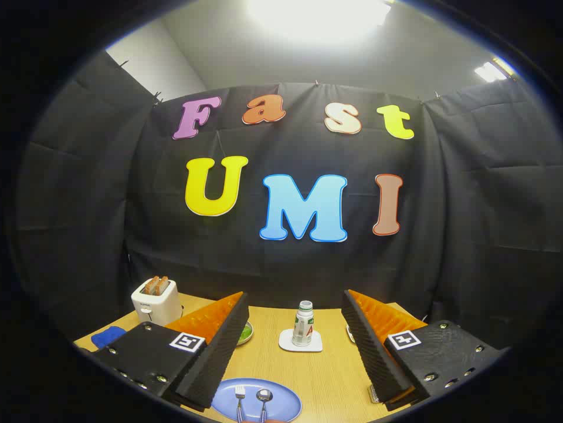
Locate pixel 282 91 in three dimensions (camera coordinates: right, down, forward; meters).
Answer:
(-0.009, -0.725, 0.827)

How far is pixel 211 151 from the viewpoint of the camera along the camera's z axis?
835 mm

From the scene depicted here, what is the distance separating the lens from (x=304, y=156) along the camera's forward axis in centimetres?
78.4

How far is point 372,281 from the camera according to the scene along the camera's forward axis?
71.5cm

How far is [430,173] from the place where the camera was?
2.206ft

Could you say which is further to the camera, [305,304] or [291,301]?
[291,301]

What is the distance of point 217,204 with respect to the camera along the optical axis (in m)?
0.807

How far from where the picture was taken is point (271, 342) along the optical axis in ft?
1.595

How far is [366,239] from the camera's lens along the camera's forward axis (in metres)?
0.731

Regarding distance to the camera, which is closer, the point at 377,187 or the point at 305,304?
the point at 305,304

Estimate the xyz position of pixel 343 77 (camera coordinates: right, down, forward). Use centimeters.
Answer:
(48.5, -130.6, 117.8)

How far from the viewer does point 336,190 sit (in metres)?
0.751

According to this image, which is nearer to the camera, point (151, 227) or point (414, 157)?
point (414, 157)

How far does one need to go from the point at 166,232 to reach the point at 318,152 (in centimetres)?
83.4

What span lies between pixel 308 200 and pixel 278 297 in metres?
0.493

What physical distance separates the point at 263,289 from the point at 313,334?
32.0cm

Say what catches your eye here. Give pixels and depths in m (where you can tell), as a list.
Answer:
- white toaster (156, 301): 0.429 m
- white coaster (285, 342): 0.476 m
- wire cutlery holder (373, 393)
- blue cloth (107, 336)
- metal fork (240, 395)
- small bottle (304, 324): 0.448 m

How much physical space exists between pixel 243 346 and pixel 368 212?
738mm
